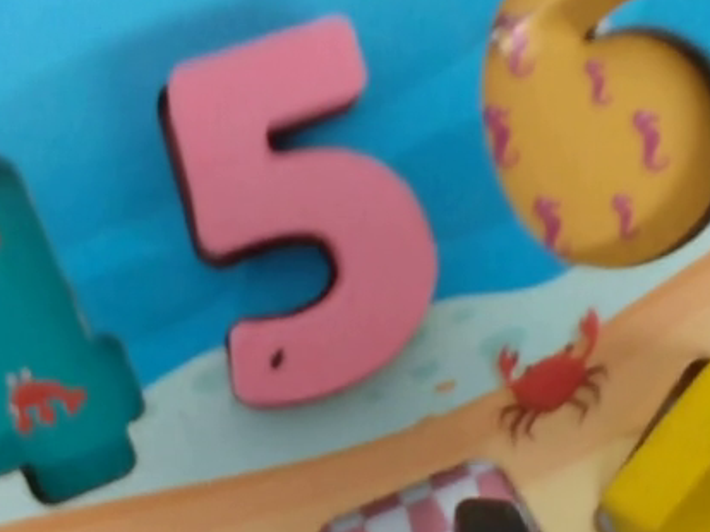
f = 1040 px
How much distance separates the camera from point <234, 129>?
Looks like 0.109 metres.
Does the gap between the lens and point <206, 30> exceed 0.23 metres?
No
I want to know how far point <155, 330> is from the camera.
Depth: 0.114 metres.
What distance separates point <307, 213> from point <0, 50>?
Roughly 0.036 metres in a straight line.
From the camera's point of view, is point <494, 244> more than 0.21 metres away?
No
